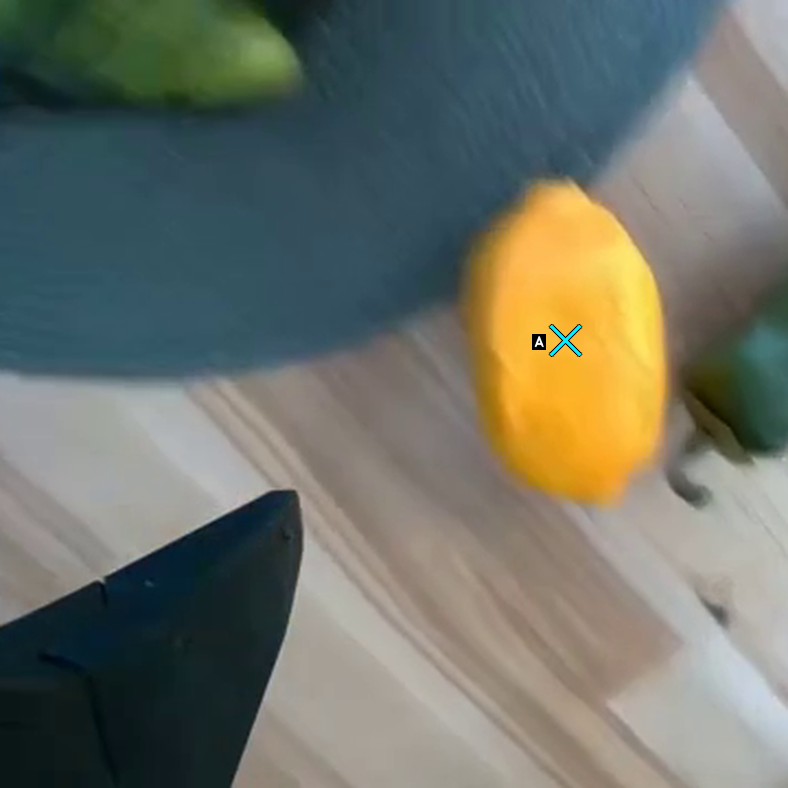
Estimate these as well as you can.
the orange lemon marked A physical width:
4.5 cm
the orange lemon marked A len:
7.7 cm
